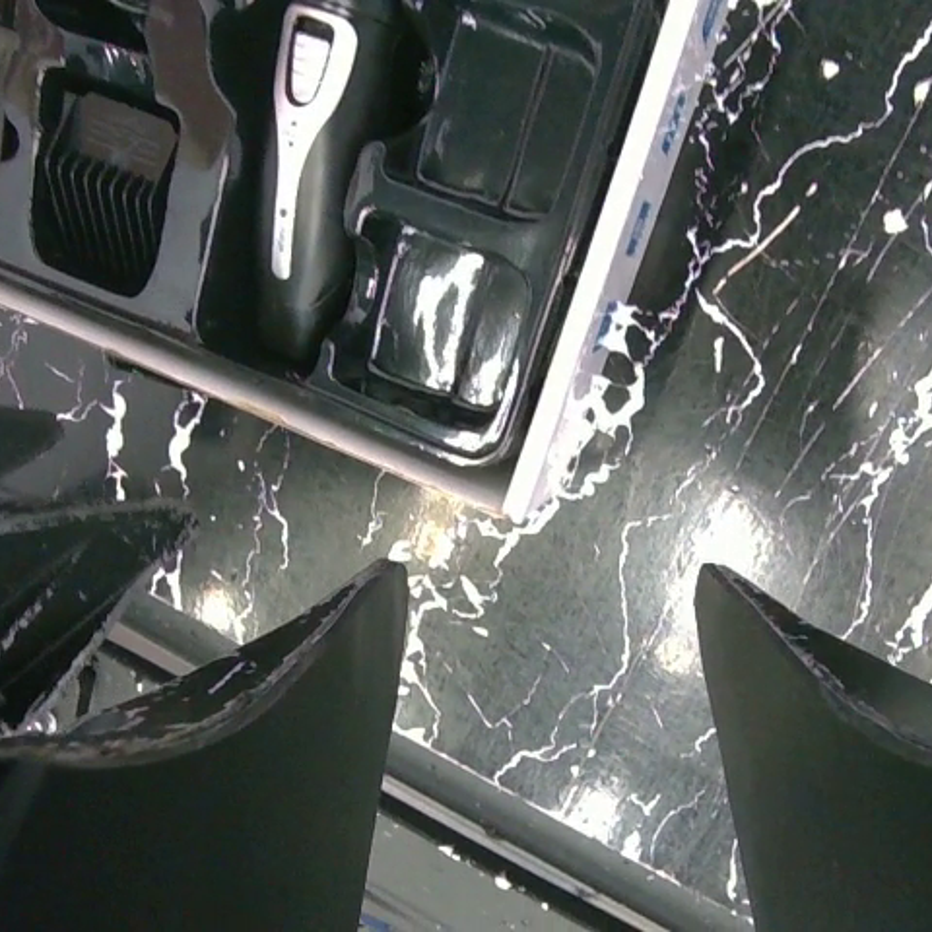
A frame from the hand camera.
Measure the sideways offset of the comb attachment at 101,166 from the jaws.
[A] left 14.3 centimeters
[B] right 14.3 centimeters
A
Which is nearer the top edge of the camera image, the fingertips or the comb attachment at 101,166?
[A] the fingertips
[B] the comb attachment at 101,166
B
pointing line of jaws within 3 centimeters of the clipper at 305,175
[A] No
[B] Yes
A
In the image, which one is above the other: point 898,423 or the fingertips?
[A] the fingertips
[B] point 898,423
B
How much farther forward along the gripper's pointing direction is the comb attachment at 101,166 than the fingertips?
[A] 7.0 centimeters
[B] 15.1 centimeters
B
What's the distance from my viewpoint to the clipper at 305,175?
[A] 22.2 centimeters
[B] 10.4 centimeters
A
